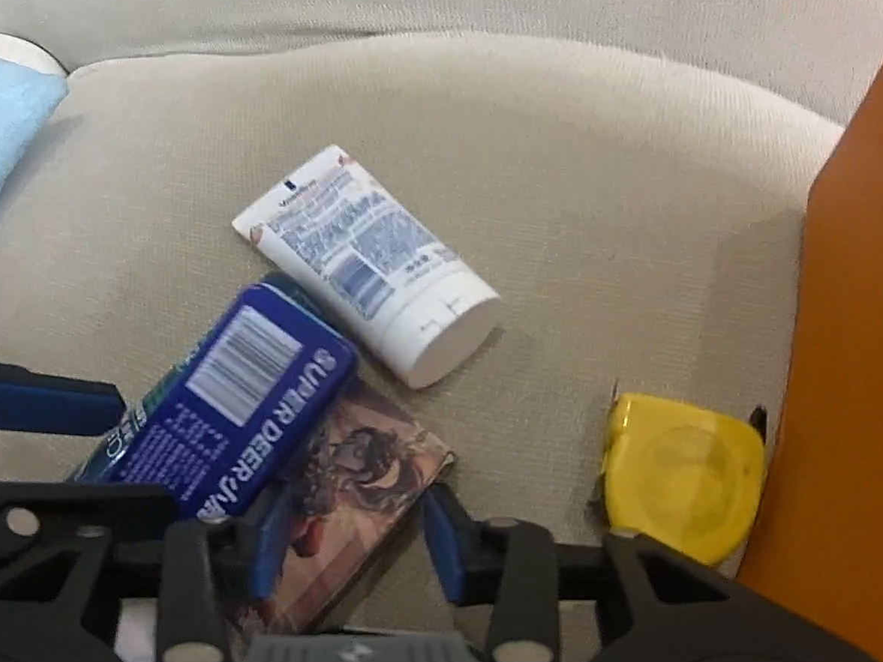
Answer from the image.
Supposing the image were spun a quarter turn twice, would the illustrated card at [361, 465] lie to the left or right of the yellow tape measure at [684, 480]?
Right.
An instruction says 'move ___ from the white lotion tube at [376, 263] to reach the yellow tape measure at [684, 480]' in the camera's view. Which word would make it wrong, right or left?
Left.
